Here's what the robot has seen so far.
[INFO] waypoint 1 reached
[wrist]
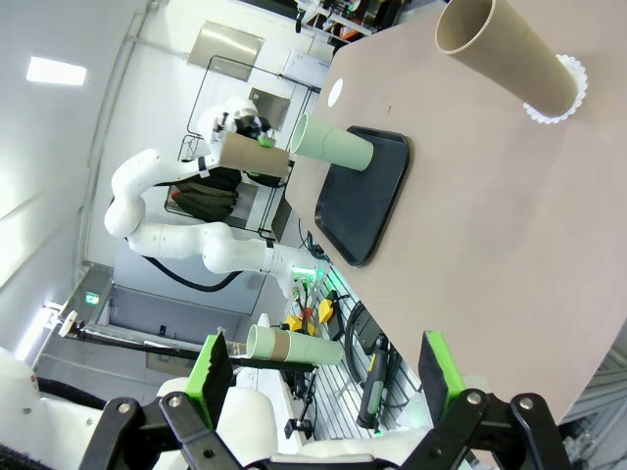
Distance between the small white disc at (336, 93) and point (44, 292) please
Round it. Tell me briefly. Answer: The distance is about 3.9m.
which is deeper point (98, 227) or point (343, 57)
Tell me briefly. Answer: Point (98, 227) is the farther one.
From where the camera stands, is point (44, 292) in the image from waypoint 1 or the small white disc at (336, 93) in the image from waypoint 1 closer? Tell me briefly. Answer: The small white disc at (336, 93) in the image from waypoint 1 is nearer the lens.
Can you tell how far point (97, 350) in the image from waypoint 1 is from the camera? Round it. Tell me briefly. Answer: Roughly 3.1m from the viewpoint.
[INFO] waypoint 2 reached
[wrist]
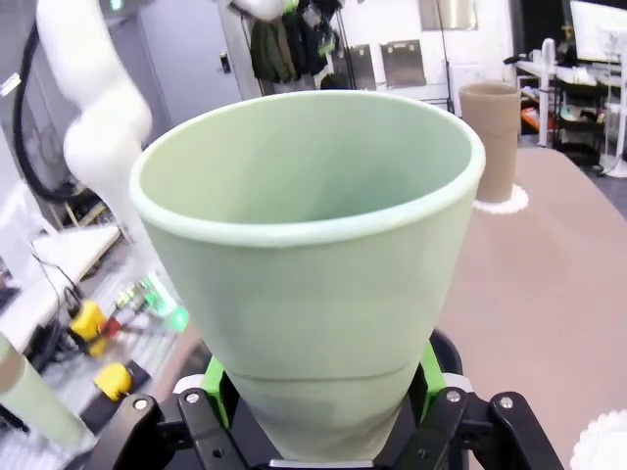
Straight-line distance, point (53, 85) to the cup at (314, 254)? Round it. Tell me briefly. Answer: My estimate is 3.4m.
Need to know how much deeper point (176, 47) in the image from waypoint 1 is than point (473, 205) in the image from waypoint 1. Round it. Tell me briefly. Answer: It's 3.2m deeper.
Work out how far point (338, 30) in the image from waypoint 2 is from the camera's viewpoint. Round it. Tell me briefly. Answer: 3.2m.
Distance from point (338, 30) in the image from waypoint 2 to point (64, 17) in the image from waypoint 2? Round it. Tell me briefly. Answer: Just about 3.5m.
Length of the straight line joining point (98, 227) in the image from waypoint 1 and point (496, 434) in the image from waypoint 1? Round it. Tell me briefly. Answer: Approximately 5.1m.
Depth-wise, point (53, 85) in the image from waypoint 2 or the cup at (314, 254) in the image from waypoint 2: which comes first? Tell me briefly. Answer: The cup at (314, 254) in the image from waypoint 2 is closer.
